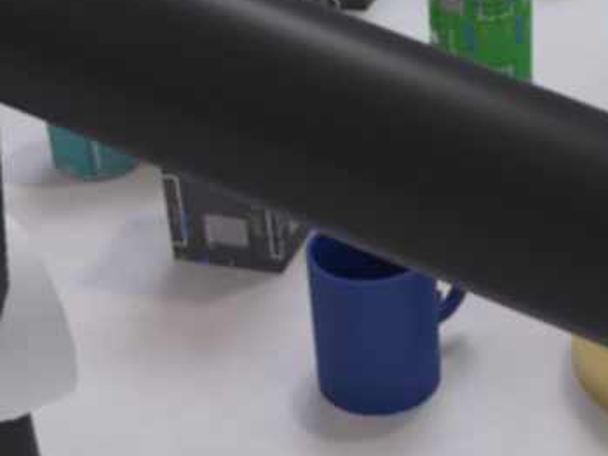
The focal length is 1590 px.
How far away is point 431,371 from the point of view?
34.57 inches

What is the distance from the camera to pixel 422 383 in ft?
2.87

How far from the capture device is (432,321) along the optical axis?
0.86 metres

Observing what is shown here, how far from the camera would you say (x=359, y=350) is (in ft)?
2.80

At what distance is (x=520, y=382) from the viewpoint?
89.1 centimetres

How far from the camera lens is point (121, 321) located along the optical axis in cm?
97.5
